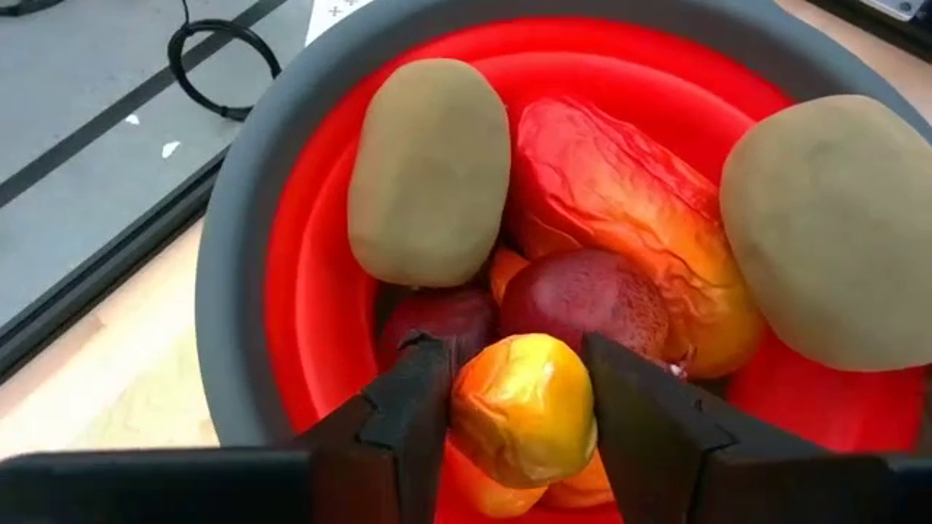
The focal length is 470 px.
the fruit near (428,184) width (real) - 45 mm
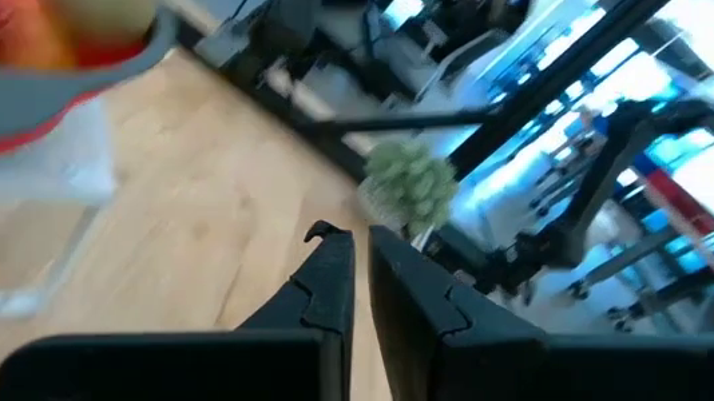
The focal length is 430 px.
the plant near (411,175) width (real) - 99 mm
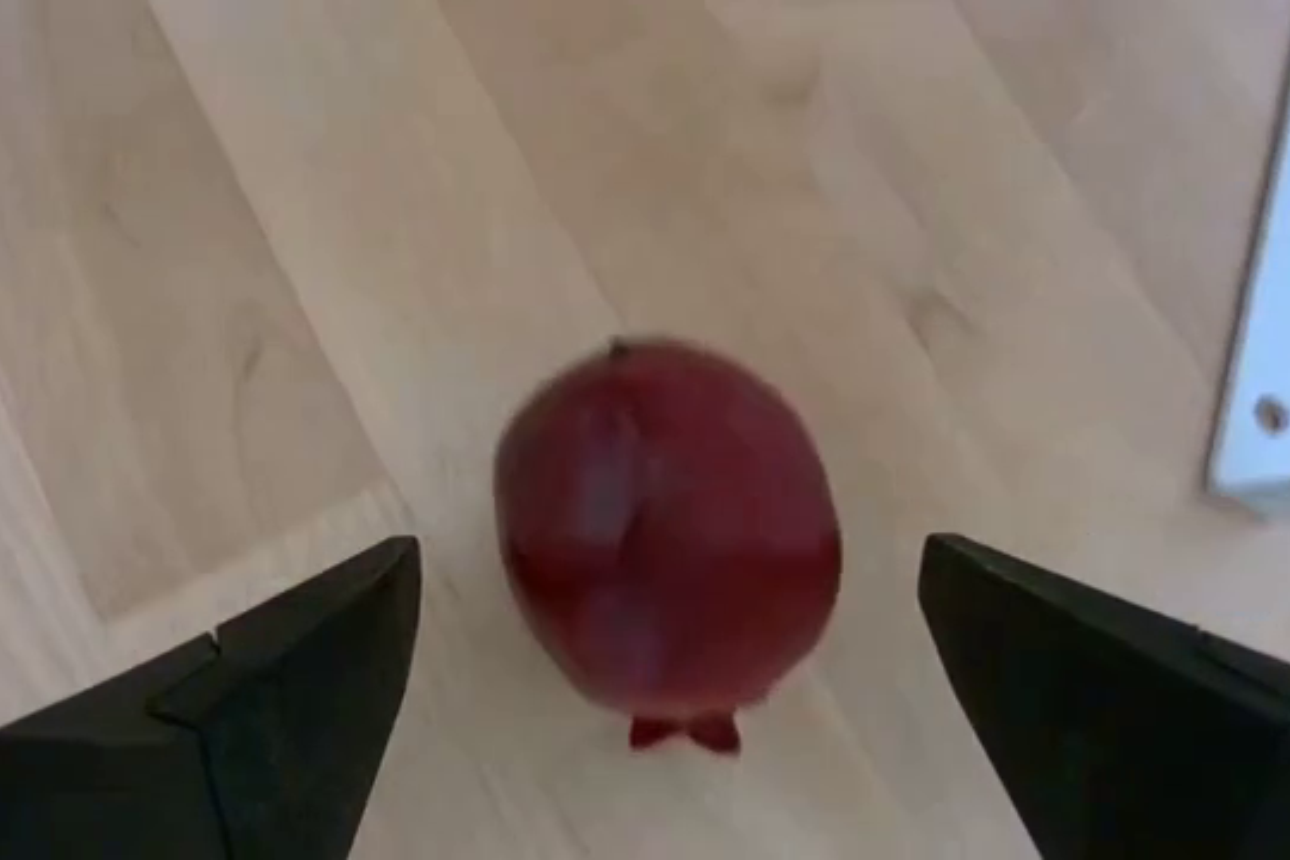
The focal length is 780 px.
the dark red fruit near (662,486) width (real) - 44 mm
